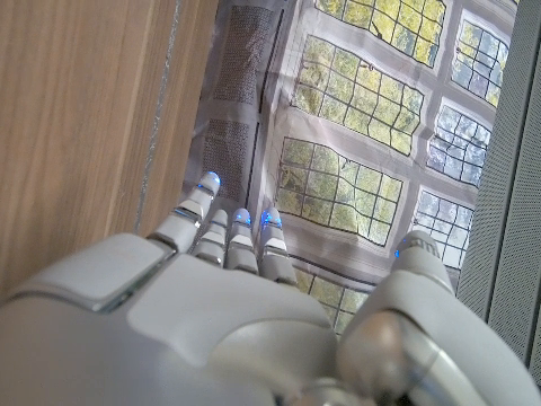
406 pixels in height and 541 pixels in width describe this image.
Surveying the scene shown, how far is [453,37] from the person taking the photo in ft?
2.27

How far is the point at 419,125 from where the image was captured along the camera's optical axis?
67.7cm

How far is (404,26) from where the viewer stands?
651 mm

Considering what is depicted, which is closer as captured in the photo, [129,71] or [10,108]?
[10,108]

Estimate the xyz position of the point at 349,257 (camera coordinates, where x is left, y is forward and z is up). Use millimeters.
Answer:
(-186, 582, -119)

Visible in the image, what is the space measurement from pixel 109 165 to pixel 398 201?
2.129ft

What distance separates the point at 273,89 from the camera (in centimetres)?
58.1

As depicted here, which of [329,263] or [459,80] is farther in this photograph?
[459,80]

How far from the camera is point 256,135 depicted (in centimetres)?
59.4

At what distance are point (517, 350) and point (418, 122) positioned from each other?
3.993 feet

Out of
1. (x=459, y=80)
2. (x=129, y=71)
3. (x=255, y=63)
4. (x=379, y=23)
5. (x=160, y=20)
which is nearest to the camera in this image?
(x=129, y=71)

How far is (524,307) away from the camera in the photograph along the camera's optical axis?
116.0cm

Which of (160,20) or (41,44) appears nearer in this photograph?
(41,44)

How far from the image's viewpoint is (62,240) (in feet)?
0.62

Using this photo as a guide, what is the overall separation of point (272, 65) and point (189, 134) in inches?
9.34

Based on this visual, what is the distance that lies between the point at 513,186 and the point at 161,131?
1.74 meters

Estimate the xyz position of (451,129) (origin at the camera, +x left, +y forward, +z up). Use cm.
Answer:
(-50.7, 70.8, 19.0)

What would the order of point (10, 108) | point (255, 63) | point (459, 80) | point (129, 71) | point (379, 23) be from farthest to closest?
point (459, 80)
point (379, 23)
point (255, 63)
point (129, 71)
point (10, 108)

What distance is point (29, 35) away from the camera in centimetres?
13.4

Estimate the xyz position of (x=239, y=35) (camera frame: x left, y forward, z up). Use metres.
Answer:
(0.073, 0.598, 0.360)

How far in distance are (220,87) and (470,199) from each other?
0.75 metres

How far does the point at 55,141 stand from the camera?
165 mm

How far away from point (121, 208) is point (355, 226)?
1.560 ft
